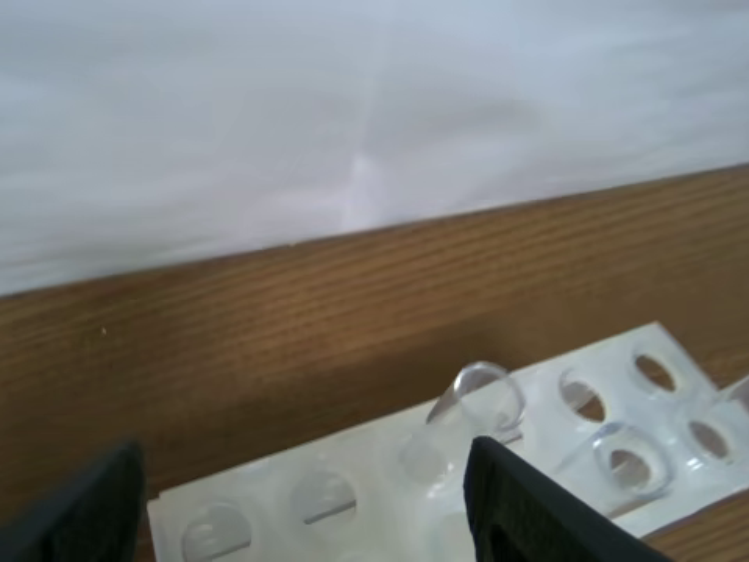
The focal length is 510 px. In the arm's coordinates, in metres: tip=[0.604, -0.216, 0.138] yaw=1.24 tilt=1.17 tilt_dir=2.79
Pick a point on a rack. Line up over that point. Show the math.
Rack: at (267, 500)
Where the gripper would land: (295, 529)
Gap right in the picture: about -0.008 m
Gap up in the picture: about 0.007 m
Picture right, in the arm's axes = (cos(yaw), sin(yaw)) = (cos(1.24), sin(1.24)) = (0.325, 0.946)
Picture up, in the arm's axes = (-sin(yaw), cos(yaw)) = (-0.946, 0.325)
Move = gap right * picture right + gap up * picture up = -0.008 * (0.325, 0.946) + 0.007 * (-0.946, 0.325) = (-0.009, -0.005) m
New position = tip + move = (0.604, -0.216) + (-0.009, -0.005) = (0.595, -0.221) m
Distance to move = sqrt((-0.009)^2 + (-0.005)^2) = 0.010 m
Already lined up (within 0.02 m)? 0.010 < 0.02, so yes
